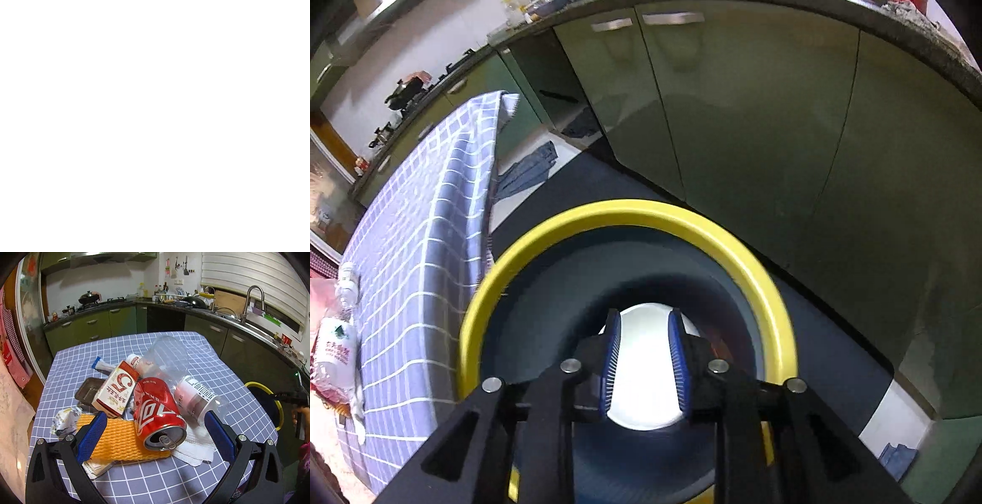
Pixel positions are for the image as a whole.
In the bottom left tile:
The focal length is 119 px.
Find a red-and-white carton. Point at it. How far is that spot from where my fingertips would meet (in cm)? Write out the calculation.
Where the fingertips would meet: pixel (153, 410), depth: about 13.1 cm
Red-and-white carton: pixel (116, 391), depth: about 20.6 cm
Ahead = object depth - fingertip depth = 20.6 - 13.1 = 7.5 cm
Right of the fingertips: about -6.7 cm
Down from the fingertips: about -1.2 cm
Distance = sqrt(ahead^2 + right^2 + down^2) = sqrt(7.5^2 + (-6.7)^2 + (-1.2)^2) = 10.1 cm
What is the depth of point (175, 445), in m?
0.128
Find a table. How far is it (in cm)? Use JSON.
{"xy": [135, 480], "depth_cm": 12.8}
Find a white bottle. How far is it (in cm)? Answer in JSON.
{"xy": [193, 397], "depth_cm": 17.7}
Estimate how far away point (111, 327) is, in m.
1.395
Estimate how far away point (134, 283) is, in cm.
159.9
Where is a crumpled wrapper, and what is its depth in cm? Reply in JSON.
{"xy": [65, 420], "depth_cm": 15.8}
